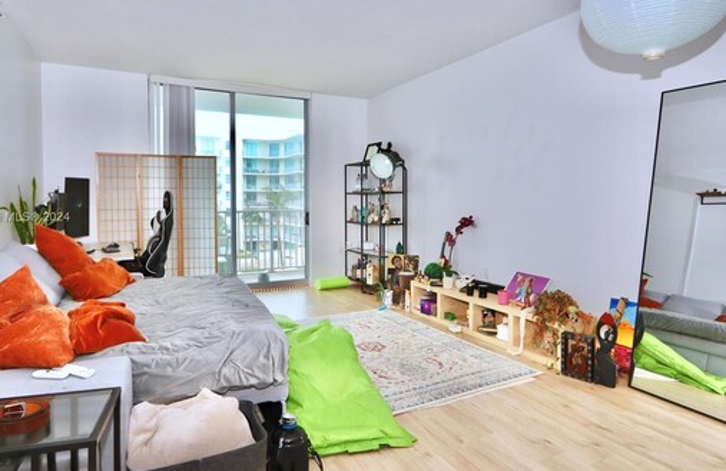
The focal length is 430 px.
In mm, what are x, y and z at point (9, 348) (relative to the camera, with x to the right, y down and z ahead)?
(-1236, 394, 1450)

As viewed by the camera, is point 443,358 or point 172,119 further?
point 172,119

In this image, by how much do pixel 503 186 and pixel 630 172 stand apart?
113 cm

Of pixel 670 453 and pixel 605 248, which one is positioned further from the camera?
pixel 605 248

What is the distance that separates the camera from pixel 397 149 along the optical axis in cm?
549

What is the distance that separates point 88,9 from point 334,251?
4.00 m

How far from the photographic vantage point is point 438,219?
4.81m

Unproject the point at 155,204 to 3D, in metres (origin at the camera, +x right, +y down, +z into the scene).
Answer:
(-2.44, -0.37, 4.89)

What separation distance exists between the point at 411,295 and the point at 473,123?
1886 millimetres

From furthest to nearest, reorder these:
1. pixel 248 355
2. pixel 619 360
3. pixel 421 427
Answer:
1. pixel 619 360
2. pixel 421 427
3. pixel 248 355

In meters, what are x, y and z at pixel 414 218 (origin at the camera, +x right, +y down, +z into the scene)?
(0.62, -0.22, 5.25)

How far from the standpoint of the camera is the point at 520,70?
12.3 ft

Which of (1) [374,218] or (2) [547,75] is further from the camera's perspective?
(1) [374,218]

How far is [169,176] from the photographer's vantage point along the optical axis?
4.94 m

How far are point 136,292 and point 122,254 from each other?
1312 millimetres

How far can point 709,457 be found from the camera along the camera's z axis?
2.13 metres

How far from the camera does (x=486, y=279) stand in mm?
4210

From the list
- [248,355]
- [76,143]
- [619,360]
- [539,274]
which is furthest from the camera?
[76,143]

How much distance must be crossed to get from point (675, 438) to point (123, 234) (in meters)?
5.15

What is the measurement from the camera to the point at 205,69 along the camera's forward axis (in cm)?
455

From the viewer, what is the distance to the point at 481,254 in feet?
14.0

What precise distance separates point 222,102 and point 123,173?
1.48 meters

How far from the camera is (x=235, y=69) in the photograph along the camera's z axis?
4.58m
